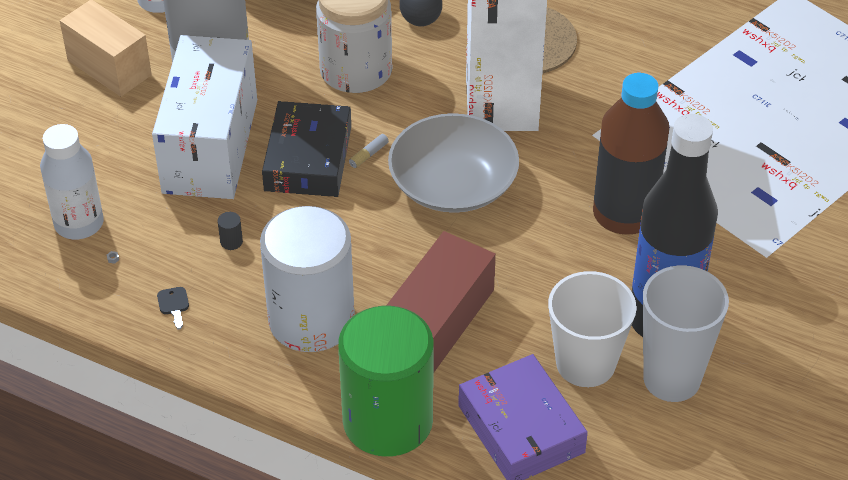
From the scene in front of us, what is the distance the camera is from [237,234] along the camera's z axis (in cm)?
159.9

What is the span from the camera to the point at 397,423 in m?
1.427

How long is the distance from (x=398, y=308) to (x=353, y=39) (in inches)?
13.94

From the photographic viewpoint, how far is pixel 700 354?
1.446 metres

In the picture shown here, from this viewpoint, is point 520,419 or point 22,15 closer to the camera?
point 520,419

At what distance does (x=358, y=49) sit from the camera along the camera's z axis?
5.547ft

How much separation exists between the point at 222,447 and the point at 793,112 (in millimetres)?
1120

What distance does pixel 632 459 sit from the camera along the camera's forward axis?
1463 millimetres

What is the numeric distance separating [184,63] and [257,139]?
10.2cm

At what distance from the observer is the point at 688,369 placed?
146.0 centimetres

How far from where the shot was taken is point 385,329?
141.1 centimetres

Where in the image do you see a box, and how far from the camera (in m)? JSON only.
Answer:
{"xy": [205, 117], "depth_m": 1.608}

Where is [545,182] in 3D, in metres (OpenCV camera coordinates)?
(0.112, -0.053, 1.664)

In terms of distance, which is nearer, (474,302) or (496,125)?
(474,302)

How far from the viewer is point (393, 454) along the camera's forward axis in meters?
1.458

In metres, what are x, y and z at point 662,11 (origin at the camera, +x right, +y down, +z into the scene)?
(0.239, -0.229, 1.818)

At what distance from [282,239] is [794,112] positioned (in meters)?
0.544

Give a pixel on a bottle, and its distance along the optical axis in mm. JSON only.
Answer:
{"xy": [677, 210], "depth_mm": 1426}

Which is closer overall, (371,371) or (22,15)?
(371,371)
